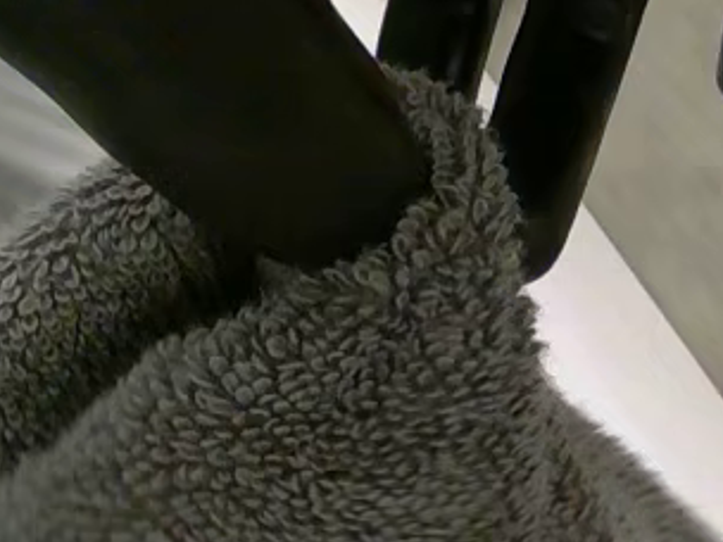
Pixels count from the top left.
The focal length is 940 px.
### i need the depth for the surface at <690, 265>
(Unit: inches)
About 29.4 inches from the camera.

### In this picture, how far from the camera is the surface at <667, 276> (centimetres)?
It's about 76.1 centimetres away.

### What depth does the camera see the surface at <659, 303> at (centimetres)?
The surface at <659, 303> sits about 75.9 centimetres away.

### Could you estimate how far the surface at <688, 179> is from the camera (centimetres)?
Roughly 76.9 centimetres.

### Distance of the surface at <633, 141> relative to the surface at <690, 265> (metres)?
0.138 metres

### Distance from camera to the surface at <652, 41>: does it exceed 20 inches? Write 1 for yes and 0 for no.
1

